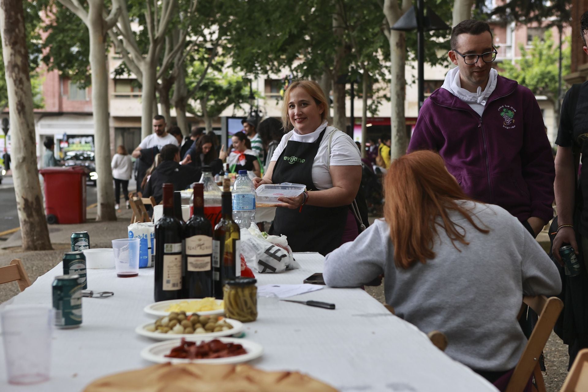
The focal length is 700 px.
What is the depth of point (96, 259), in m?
3.635
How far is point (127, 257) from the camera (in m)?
3.381
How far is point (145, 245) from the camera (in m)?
3.689
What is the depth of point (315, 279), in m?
3.174
